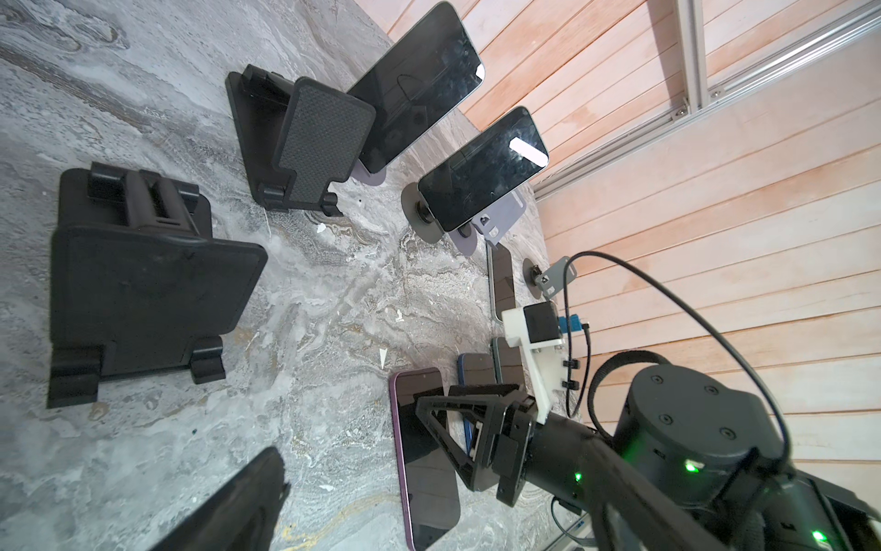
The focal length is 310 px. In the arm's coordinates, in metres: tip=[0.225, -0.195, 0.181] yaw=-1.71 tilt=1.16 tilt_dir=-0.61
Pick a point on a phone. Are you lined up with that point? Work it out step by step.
Phone: at (429, 71)
Going straight down, the gripper lands at: (232, 464)
Gap right in the picture ~ 0.044 m
Gap up in the picture ~ 0.301 m
Picture right, in the arm's axes = (cos(yaw), sin(yaw)) = (cos(-1.71), sin(-1.71)) = (-0.139, -0.990)
Picture up, in the arm's axes = (-sin(yaw), cos(yaw)) = (0.990, -0.139)
Move = gap right * picture right + gap up * picture up = 0.044 * (-0.139, -0.990) + 0.301 * (0.990, -0.139) = (0.292, -0.085) m
Goal = tip + move = (0.225, -0.195) + (0.292, -0.085) = (0.517, -0.280) m
Length of the move = sqrt(0.292**2 + (-0.085)**2) = 0.304 m
Lined up (within 0.02 m)? 0.304 >= 0.02, so no
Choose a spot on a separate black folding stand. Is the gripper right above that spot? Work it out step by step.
Separate black folding stand: at (304, 125)
Going straight down, the gripper lands at: (232, 464)
Gap right in the picture ~ -0.033 m (as if seen from straight overhead; perspective puts the point's pixel right of the landing spot)
Gap up in the picture ~ 0.200 m
Picture right, in the arm's axes = (cos(yaw), sin(yaw)) = (cos(-1.71), sin(-1.71)) = (-0.139, -0.990)
Picture up, in the arm's axes = (-sin(yaw), cos(yaw)) = (0.990, -0.139)
Move = gap right * picture right + gap up * picture up = -0.033 * (-0.139, -0.990) + 0.200 * (0.990, -0.139) = (0.203, 0.005) m
Goal = tip + move = (0.225, -0.195) + (0.203, 0.005) = (0.428, -0.190) m
Length of the move = sqrt(0.203**2 + 0.005**2) = 0.203 m
Lined up (within 0.02 m)? 0.203 >= 0.02, so no
